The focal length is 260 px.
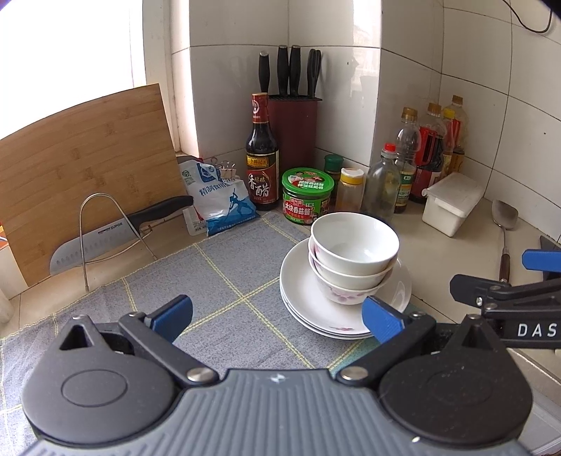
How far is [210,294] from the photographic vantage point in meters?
0.374

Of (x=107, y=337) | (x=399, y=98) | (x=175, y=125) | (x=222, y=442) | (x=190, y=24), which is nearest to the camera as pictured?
(x=222, y=442)

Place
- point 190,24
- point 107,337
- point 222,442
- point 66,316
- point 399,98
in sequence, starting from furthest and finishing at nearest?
point 399,98 → point 190,24 → point 66,316 → point 107,337 → point 222,442

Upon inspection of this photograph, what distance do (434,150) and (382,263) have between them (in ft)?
1.432

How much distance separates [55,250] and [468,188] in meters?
0.883

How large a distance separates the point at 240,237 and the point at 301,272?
15.5 centimetres

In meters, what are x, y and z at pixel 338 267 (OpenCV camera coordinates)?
(0.066, 0.034, 0.277)

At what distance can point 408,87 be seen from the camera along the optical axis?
18.57 inches

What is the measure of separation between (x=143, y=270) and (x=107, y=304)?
9.2 centimetres

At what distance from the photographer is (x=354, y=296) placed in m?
0.296

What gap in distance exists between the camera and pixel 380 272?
27.6 centimetres

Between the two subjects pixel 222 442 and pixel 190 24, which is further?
pixel 190 24

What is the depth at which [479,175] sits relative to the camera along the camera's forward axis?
2.096ft

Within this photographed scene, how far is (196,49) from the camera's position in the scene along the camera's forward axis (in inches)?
15.59

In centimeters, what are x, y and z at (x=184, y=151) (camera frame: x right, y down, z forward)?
(-22.1, -20.1, 57.4)

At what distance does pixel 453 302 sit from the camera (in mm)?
345

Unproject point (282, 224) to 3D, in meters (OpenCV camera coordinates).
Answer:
(0.010, -0.022, 0.518)

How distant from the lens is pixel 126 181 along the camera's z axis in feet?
1.281

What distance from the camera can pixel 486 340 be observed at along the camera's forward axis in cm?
6.0

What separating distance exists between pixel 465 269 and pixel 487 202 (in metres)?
0.420

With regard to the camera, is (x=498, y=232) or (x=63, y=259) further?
(x=498, y=232)

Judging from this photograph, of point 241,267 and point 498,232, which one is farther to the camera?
point 498,232

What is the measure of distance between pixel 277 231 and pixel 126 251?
0.299m
